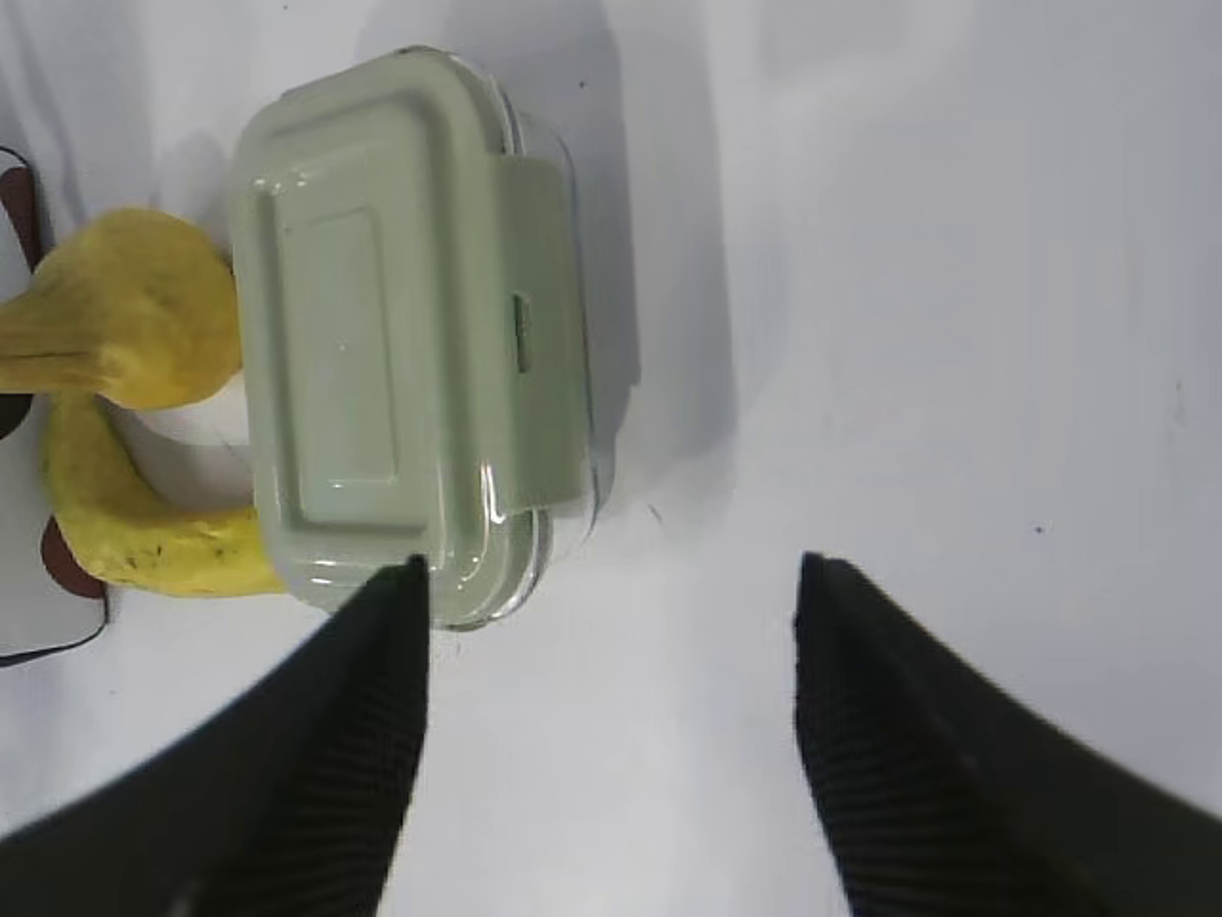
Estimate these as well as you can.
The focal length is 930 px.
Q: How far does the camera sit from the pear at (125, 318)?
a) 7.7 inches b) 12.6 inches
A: b)
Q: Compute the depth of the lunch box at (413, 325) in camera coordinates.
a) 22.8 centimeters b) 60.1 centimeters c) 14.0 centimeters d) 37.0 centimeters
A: a)
